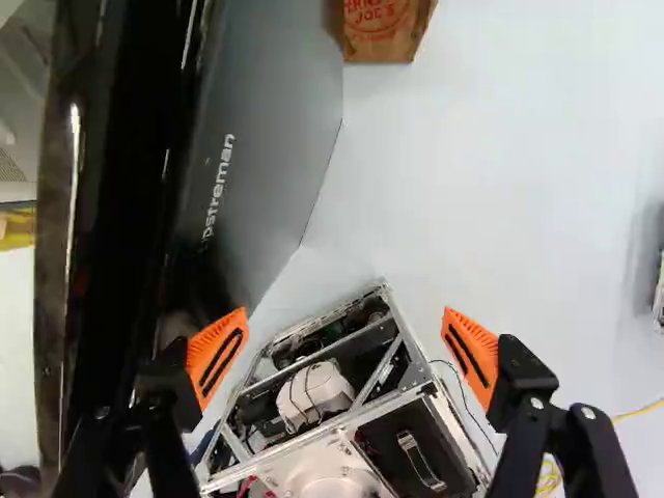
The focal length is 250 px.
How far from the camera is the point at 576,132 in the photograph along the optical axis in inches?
32.23

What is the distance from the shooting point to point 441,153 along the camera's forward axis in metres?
0.84

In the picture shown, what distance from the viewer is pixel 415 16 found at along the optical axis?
62.2 cm

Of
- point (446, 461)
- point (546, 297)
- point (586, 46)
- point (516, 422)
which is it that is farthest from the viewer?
point (546, 297)

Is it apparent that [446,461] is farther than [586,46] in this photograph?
No

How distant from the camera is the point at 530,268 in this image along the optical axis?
3.125ft

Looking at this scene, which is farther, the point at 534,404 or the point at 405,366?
the point at 405,366

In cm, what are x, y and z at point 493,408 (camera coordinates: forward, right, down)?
(11.8, 7.3, 7.1)

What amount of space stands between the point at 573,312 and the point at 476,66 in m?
1.00

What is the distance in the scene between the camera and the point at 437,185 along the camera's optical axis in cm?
86.5

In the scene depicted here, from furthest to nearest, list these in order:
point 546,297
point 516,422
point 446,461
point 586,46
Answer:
point 546,297
point 586,46
point 446,461
point 516,422

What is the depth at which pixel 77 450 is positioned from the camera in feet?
0.28

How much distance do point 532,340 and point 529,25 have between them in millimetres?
1132

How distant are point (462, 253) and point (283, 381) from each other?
0.75 m

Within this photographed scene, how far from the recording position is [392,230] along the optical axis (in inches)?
35.56

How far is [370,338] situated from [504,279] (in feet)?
2.13

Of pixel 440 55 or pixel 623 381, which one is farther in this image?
pixel 623 381

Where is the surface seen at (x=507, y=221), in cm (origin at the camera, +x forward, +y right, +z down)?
(90.3, 60.6, -14.0)

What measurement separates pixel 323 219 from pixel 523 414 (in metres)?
0.83

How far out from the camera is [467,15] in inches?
28.75

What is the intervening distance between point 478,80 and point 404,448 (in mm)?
1036

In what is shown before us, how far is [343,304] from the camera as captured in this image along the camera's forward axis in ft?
3.03

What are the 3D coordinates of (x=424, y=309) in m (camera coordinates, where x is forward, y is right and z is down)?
(0.989, 0.330, 0.199)
